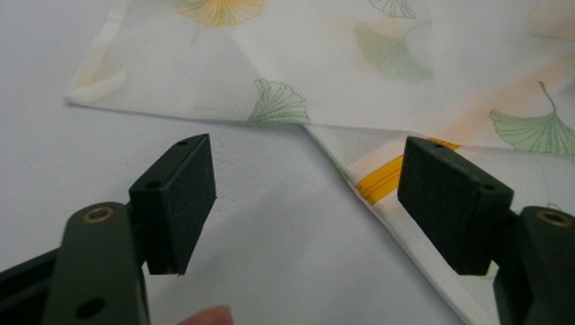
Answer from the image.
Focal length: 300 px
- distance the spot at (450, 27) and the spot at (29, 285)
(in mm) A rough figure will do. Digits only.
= 236
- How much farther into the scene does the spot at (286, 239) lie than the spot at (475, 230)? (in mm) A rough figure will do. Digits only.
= 56
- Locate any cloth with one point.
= (380, 61)
